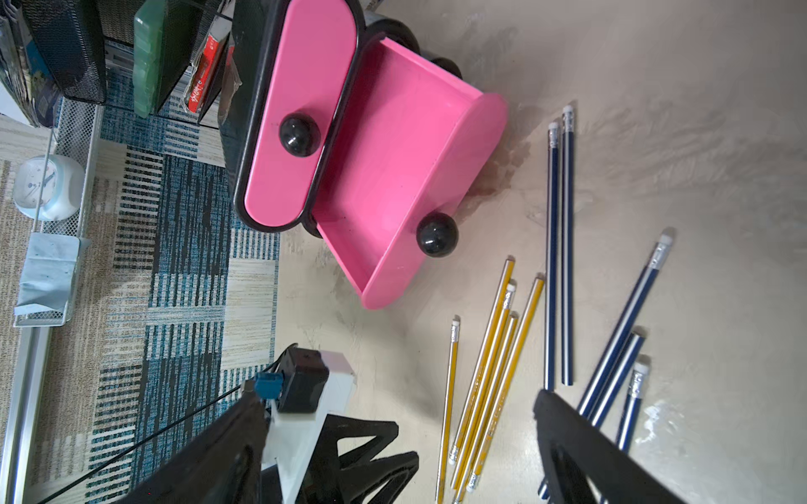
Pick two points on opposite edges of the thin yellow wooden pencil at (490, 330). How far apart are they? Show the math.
True span ~ 19.6 cm
Edge pixels: (451, 464), (512, 256)
Span in the image = sqrt((512 - 451)**2 + (464 - 256)**2) = 217 px
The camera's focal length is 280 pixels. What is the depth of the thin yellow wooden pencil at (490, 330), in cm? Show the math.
Distance from the camera = focal length * true span / span in the image = 280 * 19.6 / 217 = 25.3 cm
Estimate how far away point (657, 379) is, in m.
0.170
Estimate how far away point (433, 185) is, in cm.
19.3
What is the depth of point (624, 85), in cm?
19.2
